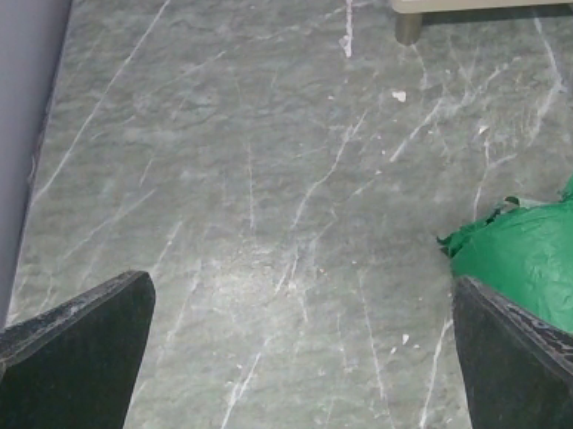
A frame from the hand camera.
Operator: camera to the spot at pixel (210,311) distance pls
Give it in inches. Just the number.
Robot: 17.9
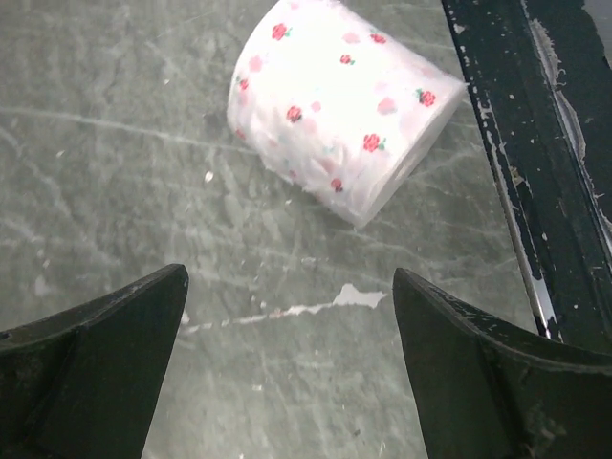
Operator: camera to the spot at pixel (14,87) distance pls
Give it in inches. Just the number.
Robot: 12.9
